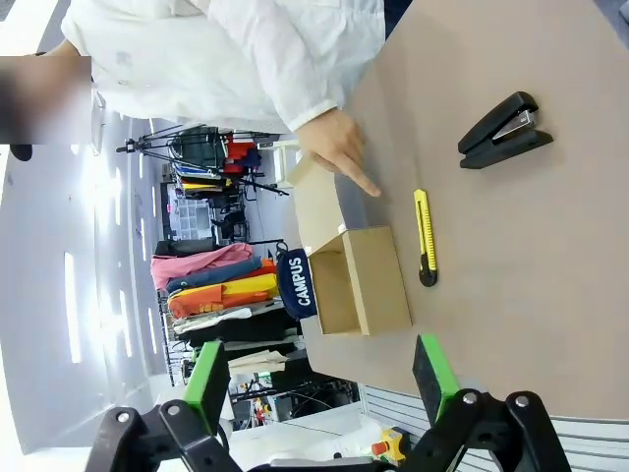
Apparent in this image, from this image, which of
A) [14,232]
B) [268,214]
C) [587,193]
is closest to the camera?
[587,193]

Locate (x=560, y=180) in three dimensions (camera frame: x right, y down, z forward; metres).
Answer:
(0.244, -0.062, 0.293)

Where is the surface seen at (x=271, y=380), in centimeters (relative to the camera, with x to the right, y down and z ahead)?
(-32.9, 102.7, 253.5)

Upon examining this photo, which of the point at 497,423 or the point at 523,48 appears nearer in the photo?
the point at 497,423

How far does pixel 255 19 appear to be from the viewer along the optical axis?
0.47m

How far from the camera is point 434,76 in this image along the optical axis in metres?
0.44

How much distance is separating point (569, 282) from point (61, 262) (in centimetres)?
375.0

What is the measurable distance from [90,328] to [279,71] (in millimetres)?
4003

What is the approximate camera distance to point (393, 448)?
0.86 meters

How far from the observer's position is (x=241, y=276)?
2.18 metres

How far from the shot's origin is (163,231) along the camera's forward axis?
615.0cm

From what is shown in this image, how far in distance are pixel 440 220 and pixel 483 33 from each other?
263mm

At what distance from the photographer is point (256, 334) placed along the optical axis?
2208mm

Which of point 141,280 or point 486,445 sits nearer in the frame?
point 486,445

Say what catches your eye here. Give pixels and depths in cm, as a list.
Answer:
- stapler bar (503, 131): 33.1 cm

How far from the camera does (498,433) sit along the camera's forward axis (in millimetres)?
83

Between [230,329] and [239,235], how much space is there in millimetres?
5010

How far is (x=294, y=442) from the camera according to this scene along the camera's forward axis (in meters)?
1.92
